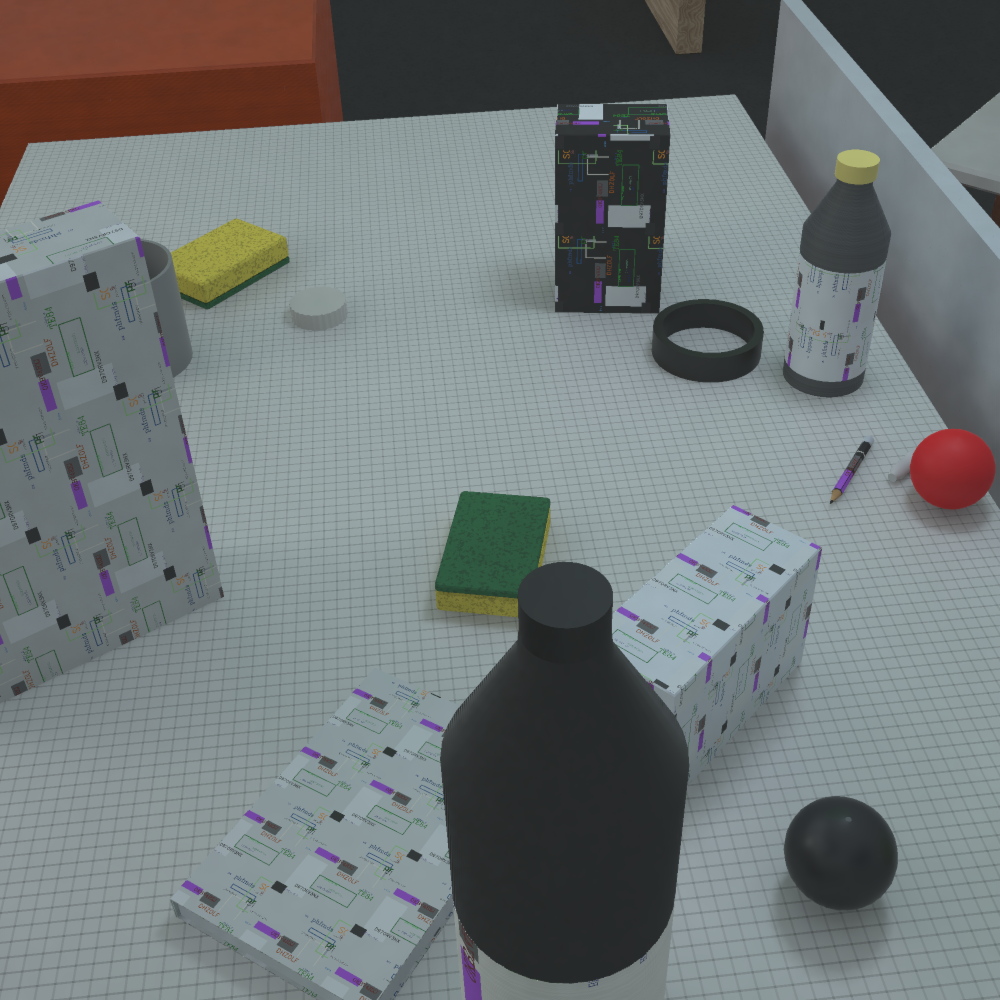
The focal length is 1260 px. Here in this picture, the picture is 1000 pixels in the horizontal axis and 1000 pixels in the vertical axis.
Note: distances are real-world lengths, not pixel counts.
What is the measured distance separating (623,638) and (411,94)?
9.836 ft

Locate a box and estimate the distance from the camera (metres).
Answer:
(610, 206), 1.044 metres

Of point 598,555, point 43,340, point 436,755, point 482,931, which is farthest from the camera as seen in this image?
point 598,555

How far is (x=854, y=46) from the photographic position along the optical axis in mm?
3593

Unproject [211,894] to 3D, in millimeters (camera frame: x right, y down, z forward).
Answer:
(-149, 204, 651)

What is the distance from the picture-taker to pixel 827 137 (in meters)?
1.310

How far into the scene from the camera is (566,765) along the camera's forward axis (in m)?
0.405

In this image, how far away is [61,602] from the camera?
76.7 cm

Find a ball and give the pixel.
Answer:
(952, 469)

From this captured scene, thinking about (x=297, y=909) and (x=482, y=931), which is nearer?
(x=482, y=931)

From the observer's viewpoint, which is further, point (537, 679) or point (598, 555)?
point (598, 555)

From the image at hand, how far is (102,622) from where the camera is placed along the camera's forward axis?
2.605ft

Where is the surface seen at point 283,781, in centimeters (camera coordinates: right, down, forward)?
(-12.1, 15.8, 70.6)

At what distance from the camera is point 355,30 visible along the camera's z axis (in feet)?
12.486

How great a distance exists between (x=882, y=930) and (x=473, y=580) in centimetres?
32.2

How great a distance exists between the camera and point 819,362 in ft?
3.232

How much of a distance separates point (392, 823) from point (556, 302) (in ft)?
1.836

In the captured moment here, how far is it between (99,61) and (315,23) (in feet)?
0.971

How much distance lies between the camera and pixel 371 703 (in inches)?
29.45
